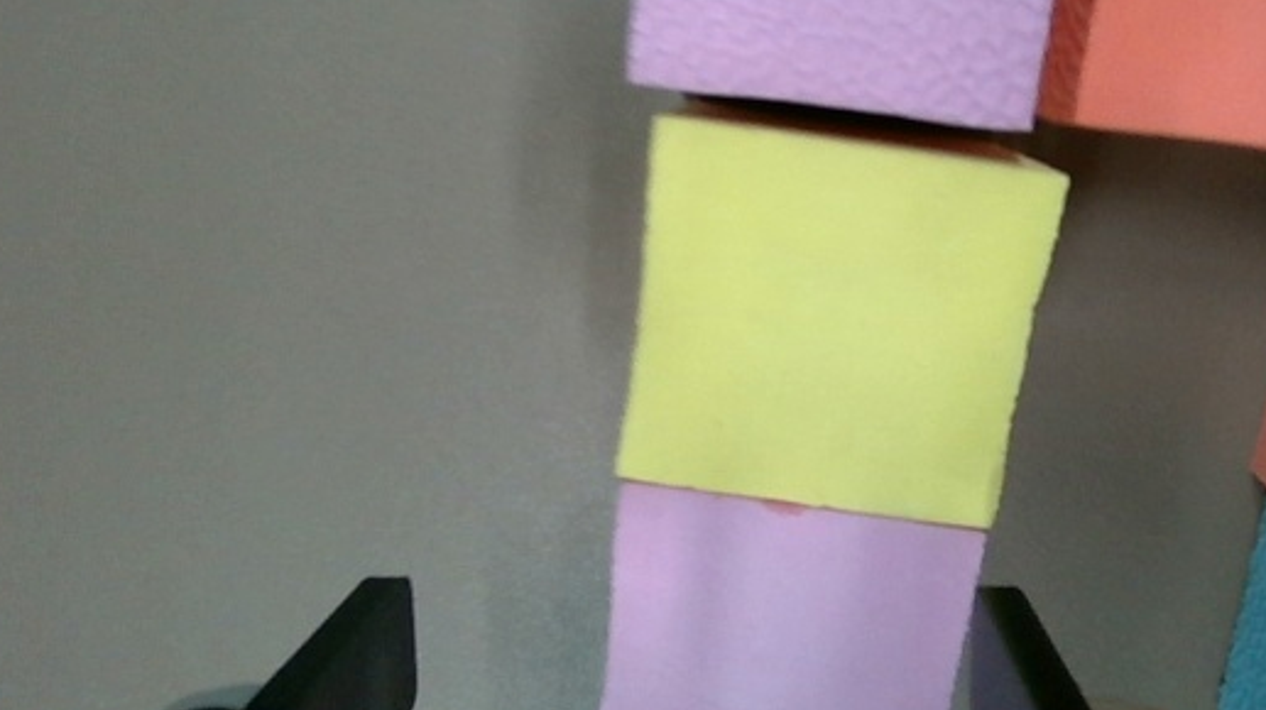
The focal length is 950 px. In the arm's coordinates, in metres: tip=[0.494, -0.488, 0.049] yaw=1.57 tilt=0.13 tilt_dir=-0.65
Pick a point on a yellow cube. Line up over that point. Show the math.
Yellow cube: pixel (833, 317)
Where the gripper would land: (694, 636)
Offset right in the picture ≈ 0.024 m
Offset up in the picture ≈ 0.058 m
Picture right, in the arm's axes = (cos(yaw), sin(yaw)) = (cos(1.57), sin(1.57)) = (0.001, 1.000)
Picture up, in the arm's axes = (-sin(yaw), cos(yaw)) = (-1.000, 0.001)
Move = offset right × picture right + offset up × picture up = 0.024 × (0.001, 1.000) + 0.058 × (-1.000, 0.001) = (-0.058, 0.024) m
Target = tip + move = (0.494, -0.488) + (-0.058, 0.024) = (0.436, -0.464) m
Length of the move = √((-0.058)² + 0.024²) = 0.063 m
Lined up before moving (within 0.02 m)? 0.063 ≥ 0.02, so no
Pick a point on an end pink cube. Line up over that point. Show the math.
End pink cube: pixel (784, 662)
Where the gripper would land: (694, 636)
Offset right in the picture ≈ 0.016 m
Offset up in the picture ≈ -0.003 m
Picture right, in the arm's axes = (cos(yaw), sin(yaw)) = (cos(1.57), sin(1.57)) = (0.001, 1.000)
Picture up, in the arm's axes = (-sin(yaw), cos(yaw)) = (-1.000, 0.001)
Move = offset right × picture right + offset up × picture up = 0.016 × (0.001, 1.000) + (-0.003) × (-1.000, 0.001) = (0.003, 0.016) m
Target = tip + move = (0.494, -0.488) + (0.003, 0.016) = (0.497, -0.472) m
Length of the move = √(0.003² + 0.016²) = 0.016 m
Lined up before moving (within 0.02 m)? 0.016 < 0.02, so yes
